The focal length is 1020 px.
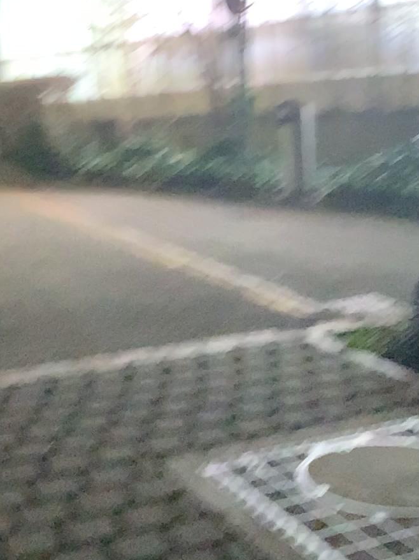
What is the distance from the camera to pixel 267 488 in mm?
3564

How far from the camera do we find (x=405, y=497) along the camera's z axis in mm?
3468

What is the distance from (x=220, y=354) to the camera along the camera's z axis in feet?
16.1

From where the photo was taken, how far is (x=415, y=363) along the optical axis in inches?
189

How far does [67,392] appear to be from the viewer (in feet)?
15.2

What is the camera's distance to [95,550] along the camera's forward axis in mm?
3192
